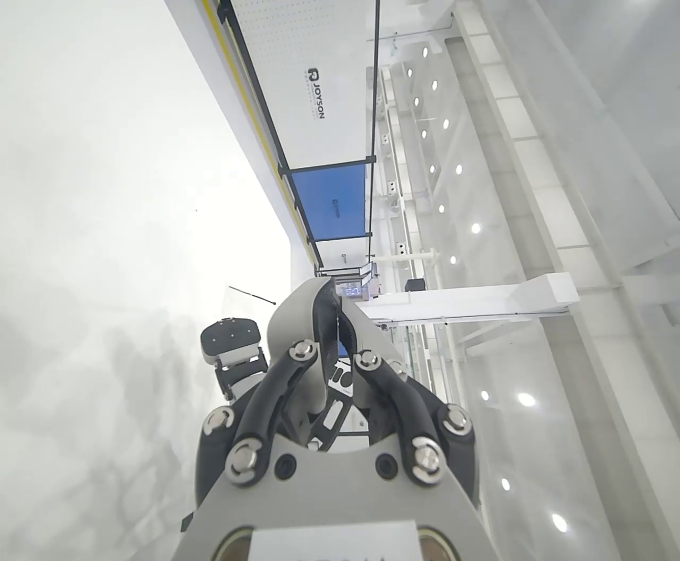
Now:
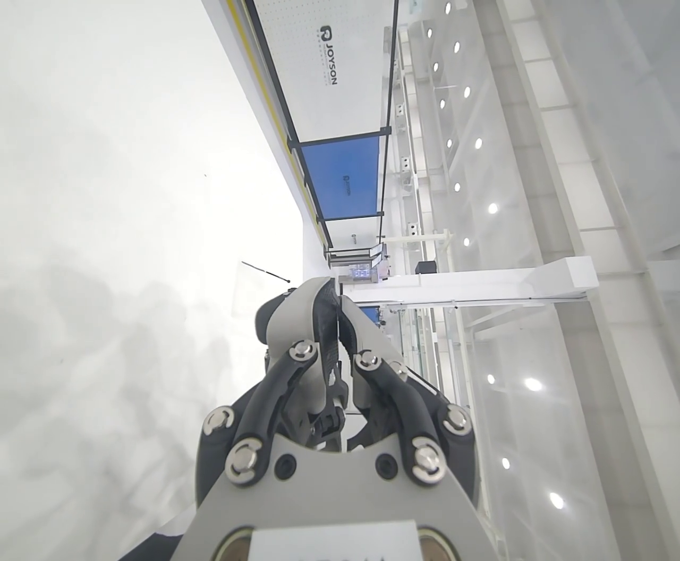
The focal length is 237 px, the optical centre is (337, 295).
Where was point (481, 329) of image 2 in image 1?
[471, 345]
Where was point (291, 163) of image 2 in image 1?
[281, 189]
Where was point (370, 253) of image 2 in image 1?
[359, 271]
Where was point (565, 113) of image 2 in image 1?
[535, 143]
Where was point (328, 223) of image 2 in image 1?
[318, 243]
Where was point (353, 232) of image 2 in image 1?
[343, 252]
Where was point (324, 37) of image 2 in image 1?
[311, 78]
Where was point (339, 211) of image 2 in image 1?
[328, 232]
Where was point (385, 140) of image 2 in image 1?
[371, 167]
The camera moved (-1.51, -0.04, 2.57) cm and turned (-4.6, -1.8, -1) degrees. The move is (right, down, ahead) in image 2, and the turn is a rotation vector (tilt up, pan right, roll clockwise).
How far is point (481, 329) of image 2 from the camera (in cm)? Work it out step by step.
Same point in image 1: (471, 345)
Lens distortion: small
Corrected for the turn = (471, 345) rotated by (4.6, 1.8, 1) degrees = (478, 329)
Shift in x = 478 - 481 = -3 px, too small to triangulate
Depth by eye ≈ 438.9 cm
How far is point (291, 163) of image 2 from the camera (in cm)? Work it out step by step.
Same point in image 1: (281, 189)
Lens distortion: small
Corrected for the turn = (281, 189) rotated by (4.6, 1.8, 1) degrees = (289, 165)
Shift in x = 289 - 291 = -2 px, too small to triangulate
Depth by eye ≈ 244.5 cm
